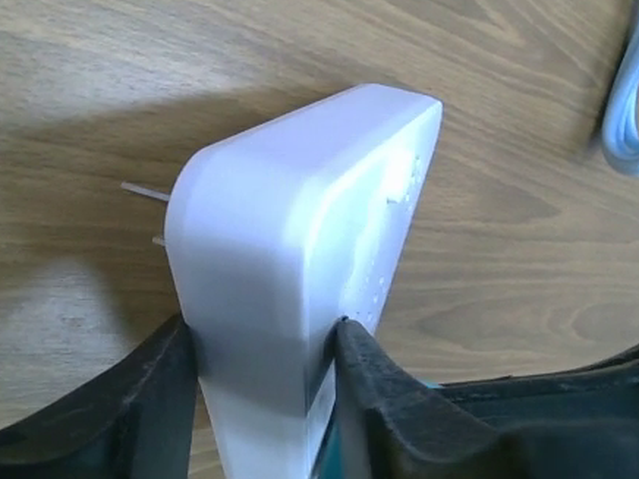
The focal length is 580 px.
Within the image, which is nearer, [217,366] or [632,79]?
[217,366]

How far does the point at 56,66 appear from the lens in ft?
0.506

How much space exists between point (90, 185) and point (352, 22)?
113mm

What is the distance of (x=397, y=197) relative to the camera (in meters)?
0.183

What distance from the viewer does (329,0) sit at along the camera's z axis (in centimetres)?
20.6

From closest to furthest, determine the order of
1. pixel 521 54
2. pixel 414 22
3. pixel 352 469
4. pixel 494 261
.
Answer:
pixel 352 469 < pixel 414 22 < pixel 521 54 < pixel 494 261

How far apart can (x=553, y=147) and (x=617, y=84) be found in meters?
0.058

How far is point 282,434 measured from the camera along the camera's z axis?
0.502 ft

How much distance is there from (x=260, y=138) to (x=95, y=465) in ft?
0.291

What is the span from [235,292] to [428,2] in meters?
0.168

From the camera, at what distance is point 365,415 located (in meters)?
0.089

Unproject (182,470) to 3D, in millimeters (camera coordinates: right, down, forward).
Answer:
(-29, 49, 116)

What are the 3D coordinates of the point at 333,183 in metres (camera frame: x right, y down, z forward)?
(0.003, -0.011, 0.121)

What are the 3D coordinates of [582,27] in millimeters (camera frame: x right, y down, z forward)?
(137, -111, 311)

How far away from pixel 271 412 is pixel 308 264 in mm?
53

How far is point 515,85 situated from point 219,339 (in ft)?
0.705

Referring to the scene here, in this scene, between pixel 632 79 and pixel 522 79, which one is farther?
pixel 632 79

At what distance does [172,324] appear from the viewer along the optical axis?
134 mm

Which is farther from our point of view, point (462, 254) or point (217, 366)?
point (462, 254)

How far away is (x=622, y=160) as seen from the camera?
319 mm

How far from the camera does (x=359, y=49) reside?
0.220 m

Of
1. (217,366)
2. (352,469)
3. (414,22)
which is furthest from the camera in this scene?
(414,22)

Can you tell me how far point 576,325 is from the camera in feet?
1.269
